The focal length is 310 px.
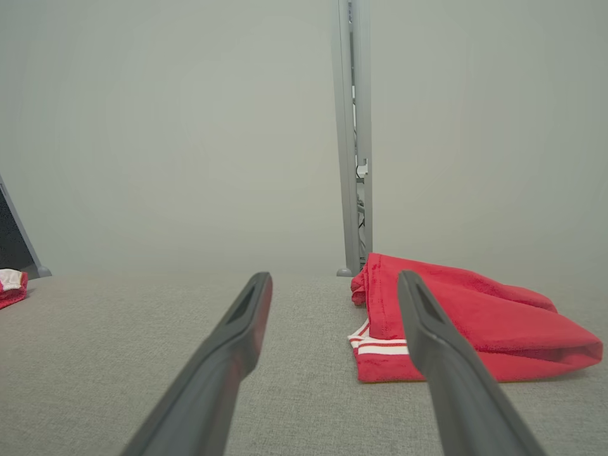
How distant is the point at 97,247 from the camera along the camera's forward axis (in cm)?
93.2

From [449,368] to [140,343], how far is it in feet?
1.19

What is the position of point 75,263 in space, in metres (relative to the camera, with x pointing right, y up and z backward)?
(-0.684, -0.107, -0.976)

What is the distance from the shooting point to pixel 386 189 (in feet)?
2.25

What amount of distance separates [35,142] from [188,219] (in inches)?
17.47

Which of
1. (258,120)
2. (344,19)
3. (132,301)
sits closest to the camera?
(132,301)

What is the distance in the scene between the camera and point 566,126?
0.56 meters

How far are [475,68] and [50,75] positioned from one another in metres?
0.93

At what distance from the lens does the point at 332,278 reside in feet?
1.52

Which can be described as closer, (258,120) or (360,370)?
(360,370)

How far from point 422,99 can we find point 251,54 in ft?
1.15

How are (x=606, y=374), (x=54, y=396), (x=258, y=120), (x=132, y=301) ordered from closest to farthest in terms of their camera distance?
(x=606, y=374)
(x=54, y=396)
(x=132, y=301)
(x=258, y=120)

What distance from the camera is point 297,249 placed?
30.69 inches

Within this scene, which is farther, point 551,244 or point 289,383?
point 551,244

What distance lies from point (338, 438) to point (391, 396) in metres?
0.06

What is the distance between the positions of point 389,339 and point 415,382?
1.68 inches

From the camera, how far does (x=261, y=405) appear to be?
0.24 meters

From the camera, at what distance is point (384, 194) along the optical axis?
0.69 meters

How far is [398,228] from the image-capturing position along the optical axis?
27.91 inches

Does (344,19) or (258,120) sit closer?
(344,19)

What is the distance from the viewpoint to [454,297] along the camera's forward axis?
302mm

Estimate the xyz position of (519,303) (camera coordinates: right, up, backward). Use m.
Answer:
(0.211, -0.074, -0.284)

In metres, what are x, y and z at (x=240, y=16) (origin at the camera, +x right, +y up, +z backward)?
(-0.121, 0.405, -0.639)
